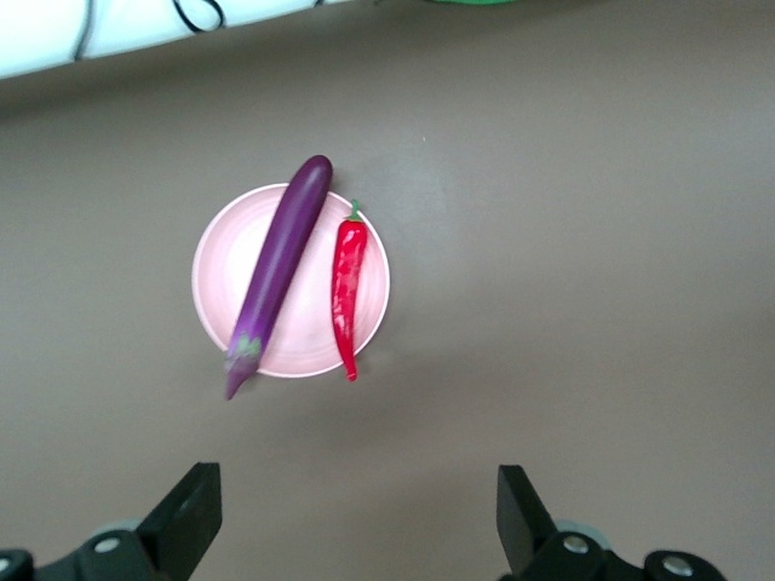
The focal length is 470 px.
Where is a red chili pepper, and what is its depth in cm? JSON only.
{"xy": [354, 233], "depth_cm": 46.6}
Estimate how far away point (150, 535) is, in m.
0.112
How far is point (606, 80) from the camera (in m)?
0.495
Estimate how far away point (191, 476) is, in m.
0.137
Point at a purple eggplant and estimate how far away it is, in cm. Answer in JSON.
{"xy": [305, 194], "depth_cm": 44.5}
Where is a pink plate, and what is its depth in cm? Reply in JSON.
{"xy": [303, 345], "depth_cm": 49.9}
